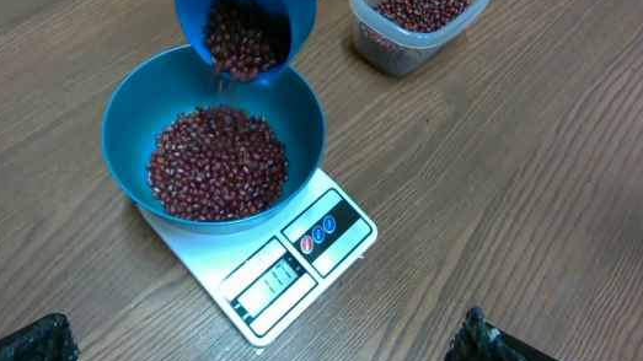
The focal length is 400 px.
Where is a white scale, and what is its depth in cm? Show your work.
Pixel: (264, 268)
Opposite edges: (199, 282), (322, 172)
Apparent span = sqrt((322 - 199)**2 + (282 - 172)**2) = 165 px
Physical span ~ 15.0 cm
Depth = focal length * physical span / apparent span = 400 * 15.0 / 165 = 36.4 cm
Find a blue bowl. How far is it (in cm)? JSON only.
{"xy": [169, 85], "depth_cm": 34.7}
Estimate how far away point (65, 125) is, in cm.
41.4
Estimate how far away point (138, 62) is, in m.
0.458
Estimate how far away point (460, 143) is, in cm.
43.2
